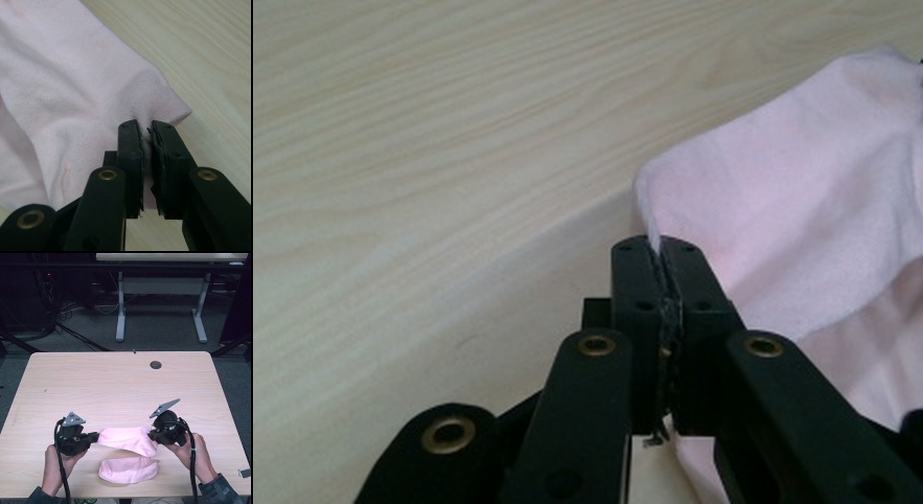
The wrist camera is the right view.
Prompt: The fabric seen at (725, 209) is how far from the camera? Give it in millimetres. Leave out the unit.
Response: 142

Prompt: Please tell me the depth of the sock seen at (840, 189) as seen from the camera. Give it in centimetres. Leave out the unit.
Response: 14.9

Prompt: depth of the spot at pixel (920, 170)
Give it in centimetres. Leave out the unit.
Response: 15.7

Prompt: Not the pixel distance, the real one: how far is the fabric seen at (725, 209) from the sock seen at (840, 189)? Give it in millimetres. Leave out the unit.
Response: 43

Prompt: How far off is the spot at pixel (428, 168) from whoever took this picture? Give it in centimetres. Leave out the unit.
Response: 21.6

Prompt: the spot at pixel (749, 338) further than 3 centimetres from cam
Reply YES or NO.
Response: YES

